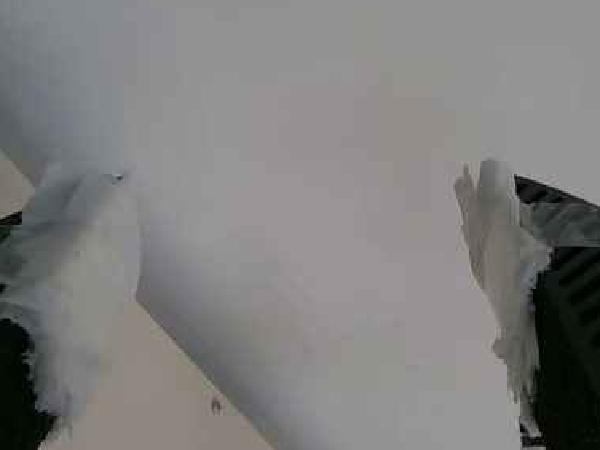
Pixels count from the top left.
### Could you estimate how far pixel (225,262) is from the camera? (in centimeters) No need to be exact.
Approx. 60 centimeters

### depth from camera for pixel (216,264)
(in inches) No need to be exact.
Approx. 24 inches

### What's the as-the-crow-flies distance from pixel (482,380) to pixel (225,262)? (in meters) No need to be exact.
Approx. 0.32 meters

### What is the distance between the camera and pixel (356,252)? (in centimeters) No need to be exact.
Approx. 57 centimeters

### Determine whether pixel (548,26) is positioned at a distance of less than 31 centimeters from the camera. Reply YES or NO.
NO

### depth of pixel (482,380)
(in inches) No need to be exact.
Approx. 27 inches

